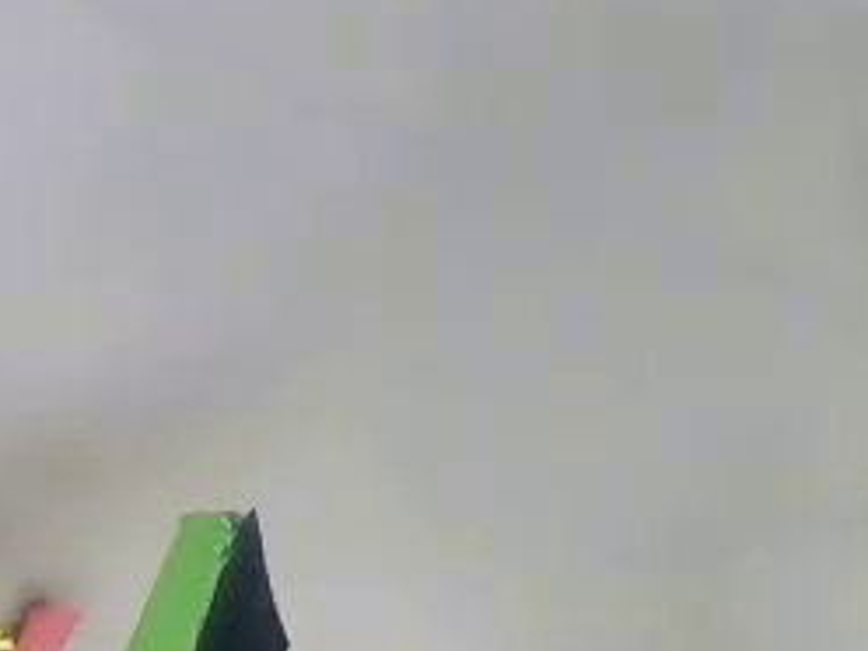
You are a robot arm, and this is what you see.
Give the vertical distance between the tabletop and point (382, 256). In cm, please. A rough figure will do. 0 cm
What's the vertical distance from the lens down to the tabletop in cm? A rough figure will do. 23 cm
